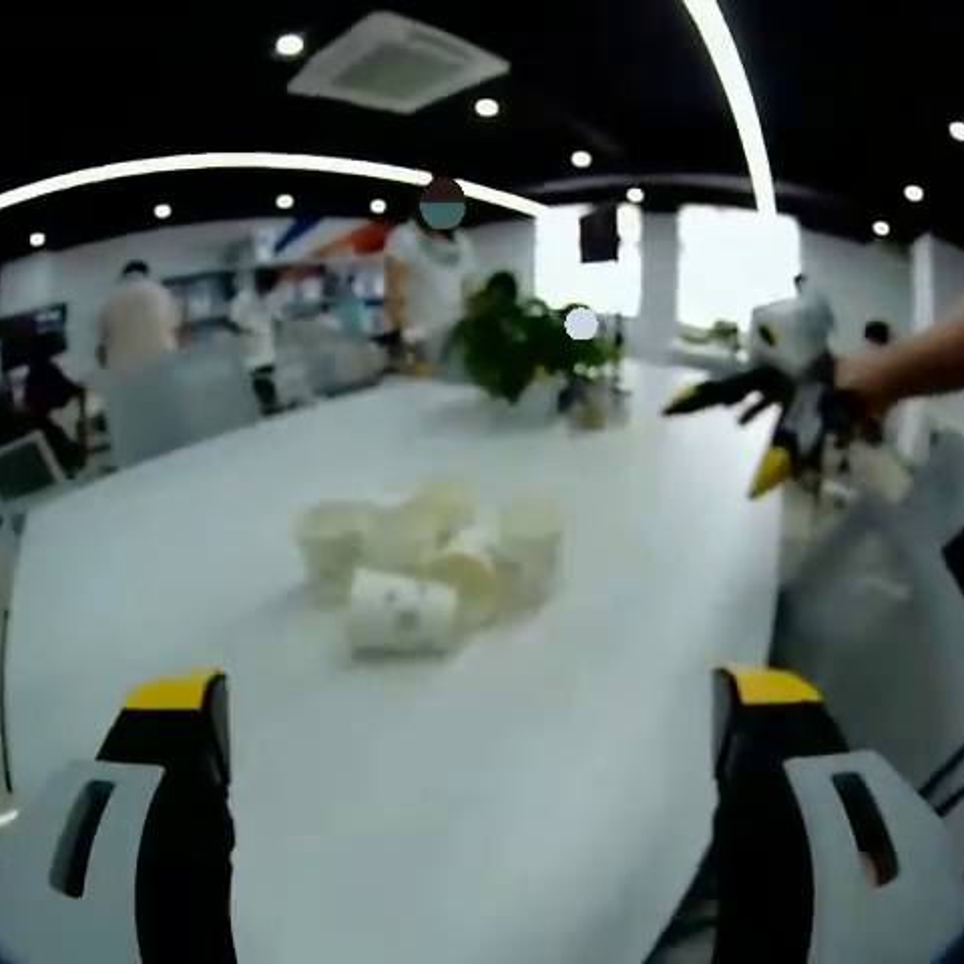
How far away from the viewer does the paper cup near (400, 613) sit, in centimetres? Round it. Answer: 32 centimetres.
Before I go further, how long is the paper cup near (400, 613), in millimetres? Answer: 88 millimetres.
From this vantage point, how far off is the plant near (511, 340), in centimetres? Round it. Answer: 81 centimetres.
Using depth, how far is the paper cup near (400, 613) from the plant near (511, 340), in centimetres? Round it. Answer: 65 centimetres.
